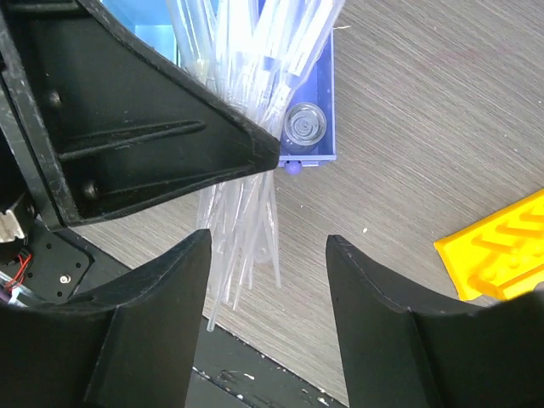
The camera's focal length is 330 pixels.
Prompt: Which is farther out, the point at column 116, row 388 or the point at column 17, row 278?
Response: point at column 17, row 278

Prompt: Which is further into the scene, the point at column 97, row 241 or the point at column 76, row 300?
Response: point at column 97, row 241

Prompt: Can you measure the point at column 76, row 300 to the point at column 350, row 13 in meters?
Response: 0.421

Prompt: Camera distance of the point at column 348, row 105 in meters?
Response: 0.391

Prompt: What is the depth value of the point at column 350, row 13 in meters?
Response: 0.388

Prompt: 0.07 m — is the point at column 56, row 203 closer than that to the camera? (yes/no)
Response: no

